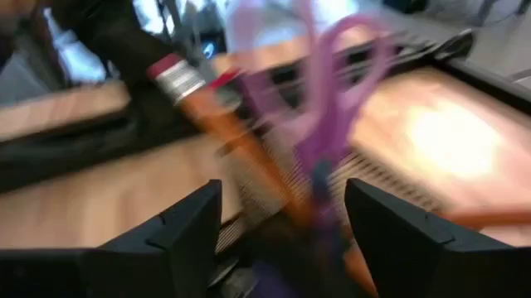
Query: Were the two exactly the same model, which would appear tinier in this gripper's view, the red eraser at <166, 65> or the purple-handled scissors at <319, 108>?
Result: the red eraser
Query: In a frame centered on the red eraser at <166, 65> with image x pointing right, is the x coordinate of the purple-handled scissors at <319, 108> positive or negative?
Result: positive
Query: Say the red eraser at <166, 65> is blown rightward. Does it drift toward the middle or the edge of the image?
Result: the middle
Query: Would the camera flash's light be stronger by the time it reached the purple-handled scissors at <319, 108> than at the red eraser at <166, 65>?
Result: yes
